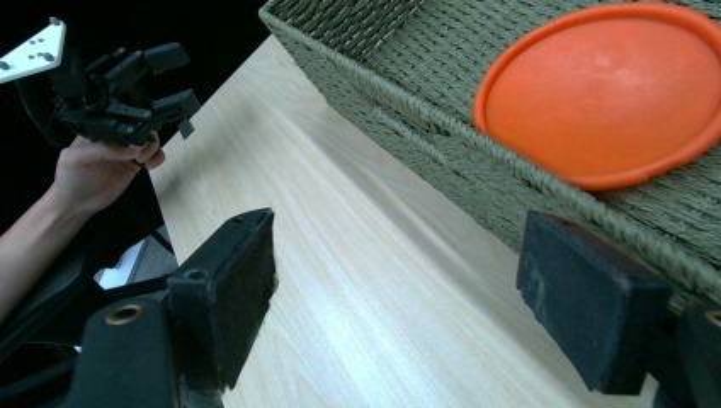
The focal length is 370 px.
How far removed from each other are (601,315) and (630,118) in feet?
0.69

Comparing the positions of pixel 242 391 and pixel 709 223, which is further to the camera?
pixel 242 391

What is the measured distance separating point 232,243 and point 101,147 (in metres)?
0.41

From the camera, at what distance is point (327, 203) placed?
34.8 cm

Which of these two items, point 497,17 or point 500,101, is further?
point 497,17

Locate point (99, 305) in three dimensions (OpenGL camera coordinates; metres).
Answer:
(-0.364, -0.140, -0.514)

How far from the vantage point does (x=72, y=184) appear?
412mm

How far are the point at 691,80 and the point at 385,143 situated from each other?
20.0 centimetres

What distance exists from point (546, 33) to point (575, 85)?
0.05 metres

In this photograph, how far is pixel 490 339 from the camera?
0.23 meters

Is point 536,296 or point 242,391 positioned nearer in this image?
point 536,296

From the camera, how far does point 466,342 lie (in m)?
0.23

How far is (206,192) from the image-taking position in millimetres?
459

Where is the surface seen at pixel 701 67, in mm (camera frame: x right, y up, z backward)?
(202, 82, -217)

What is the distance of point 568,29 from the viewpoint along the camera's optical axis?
27.2 centimetres

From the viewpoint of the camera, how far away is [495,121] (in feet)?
0.88

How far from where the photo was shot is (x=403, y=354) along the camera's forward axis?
249 millimetres
